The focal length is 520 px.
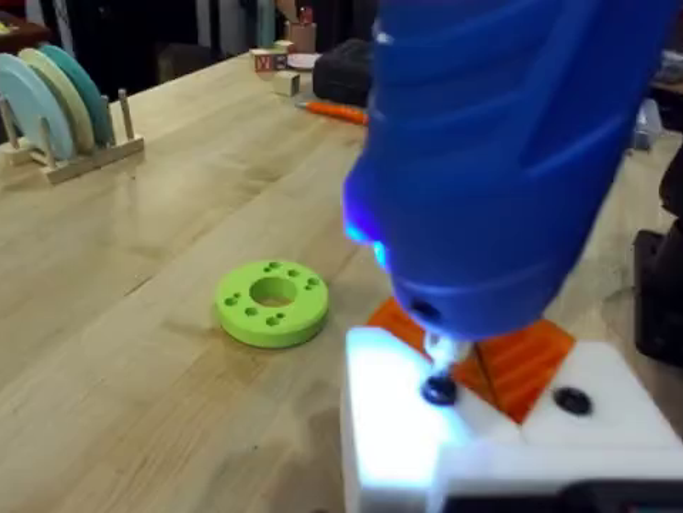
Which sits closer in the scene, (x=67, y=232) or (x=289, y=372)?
(x=289, y=372)

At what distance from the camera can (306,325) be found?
0.384 m

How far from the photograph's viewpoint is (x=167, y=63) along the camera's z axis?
2293 mm

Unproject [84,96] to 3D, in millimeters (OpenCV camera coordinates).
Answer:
(-274, -171, 546)

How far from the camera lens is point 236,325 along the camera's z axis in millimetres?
374

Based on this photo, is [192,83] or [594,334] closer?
[594,334]

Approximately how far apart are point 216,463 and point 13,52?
1514 millimetres

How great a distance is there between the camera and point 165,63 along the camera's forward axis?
90.27 inches

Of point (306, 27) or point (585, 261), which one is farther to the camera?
point (306, 27)

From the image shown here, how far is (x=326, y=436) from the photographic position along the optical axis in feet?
1.078

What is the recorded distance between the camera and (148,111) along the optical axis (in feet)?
2.406

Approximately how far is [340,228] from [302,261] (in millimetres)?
71

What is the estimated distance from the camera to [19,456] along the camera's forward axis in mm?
297

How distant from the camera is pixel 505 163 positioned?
0.095 meters

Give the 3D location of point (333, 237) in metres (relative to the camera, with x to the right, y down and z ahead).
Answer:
(-0.008, -0.019, 0.513)

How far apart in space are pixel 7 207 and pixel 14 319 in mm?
177

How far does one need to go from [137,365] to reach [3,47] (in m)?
1.402
